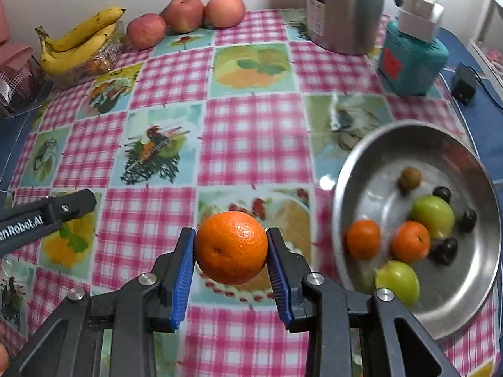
### From the camera's view, a person staring at the green fruit at (429, 210) hears 'look at the orange at (230, 243)'. Which way do they turn, left or right?
Left.

### Which way, left or right, should you tell someone standing in front of the camera and facing it to turn so the green fruit at (429, 210) is straight ahead?
Left.

### Suppose a depth sensor's output is colored so far things are bright and near things are dark. Which of the green fruit at (429, 210) or the orange at (230, 243) shows up darker?
The orange.

### Suppose a sound pulse were emitted from the camera. Which would it hit later, the green fruit at (429, 210) or the orange at (230, 243)?
The green fruit.

